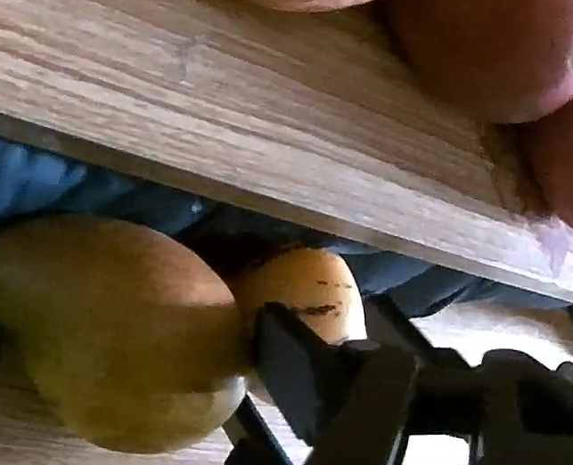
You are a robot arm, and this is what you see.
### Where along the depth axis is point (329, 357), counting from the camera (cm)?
About 10.9 centimetres

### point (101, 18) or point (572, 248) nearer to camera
Point (101, 18)

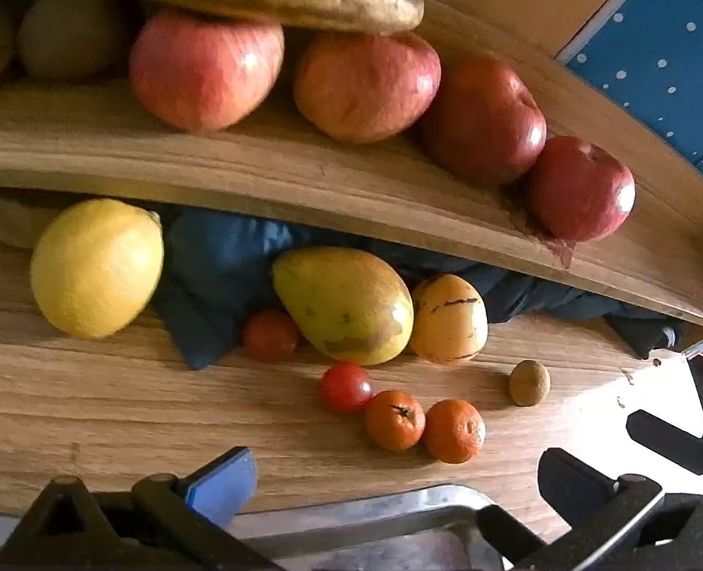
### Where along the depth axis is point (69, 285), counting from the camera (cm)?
About 14.7 centimetres

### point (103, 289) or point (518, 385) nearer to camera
Point (103, 289)

